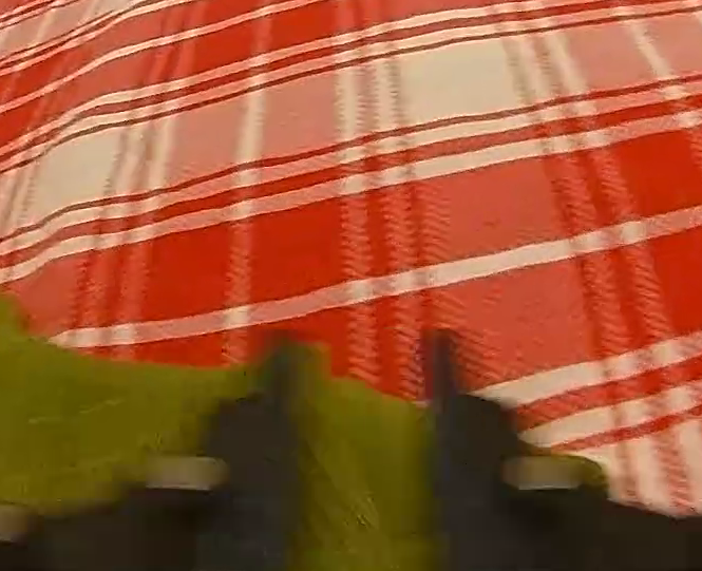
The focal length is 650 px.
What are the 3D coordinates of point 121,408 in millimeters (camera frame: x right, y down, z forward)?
(-62, 35, 169)

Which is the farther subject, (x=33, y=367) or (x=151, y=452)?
(x=33, y=367)

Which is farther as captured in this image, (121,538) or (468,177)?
(468,177)

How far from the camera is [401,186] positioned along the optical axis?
0.687 ft

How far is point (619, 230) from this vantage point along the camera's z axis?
188mm

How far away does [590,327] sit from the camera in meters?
0.17

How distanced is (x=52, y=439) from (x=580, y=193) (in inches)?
6.94

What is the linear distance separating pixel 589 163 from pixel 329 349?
0.10 metres

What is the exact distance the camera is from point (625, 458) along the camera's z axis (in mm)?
153

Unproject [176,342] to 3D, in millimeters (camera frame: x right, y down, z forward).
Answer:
(-53, 18, 194)

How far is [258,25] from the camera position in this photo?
0.28 metres

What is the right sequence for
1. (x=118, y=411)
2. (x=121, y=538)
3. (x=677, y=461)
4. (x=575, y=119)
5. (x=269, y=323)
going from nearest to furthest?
(x=121, y=538) < (x=677, y=461) < (x=118, y=411) < (x=269, y=323) < (x=575, y=119)

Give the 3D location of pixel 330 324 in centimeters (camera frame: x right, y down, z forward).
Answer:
(-0.6, 1.1, 18.8)

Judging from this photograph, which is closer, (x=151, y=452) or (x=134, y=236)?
(x=151, y=452)

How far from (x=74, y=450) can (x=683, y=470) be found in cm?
16.1

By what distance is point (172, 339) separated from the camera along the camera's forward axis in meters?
0.20

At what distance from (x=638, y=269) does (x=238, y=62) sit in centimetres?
18.4

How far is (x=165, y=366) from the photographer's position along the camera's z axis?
0.577ft

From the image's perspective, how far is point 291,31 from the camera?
0.893ft

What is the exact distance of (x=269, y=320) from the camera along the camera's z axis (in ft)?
0.63

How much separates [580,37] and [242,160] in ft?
0.47

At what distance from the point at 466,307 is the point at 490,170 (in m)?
0.05

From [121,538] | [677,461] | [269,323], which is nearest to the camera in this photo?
[121,538]
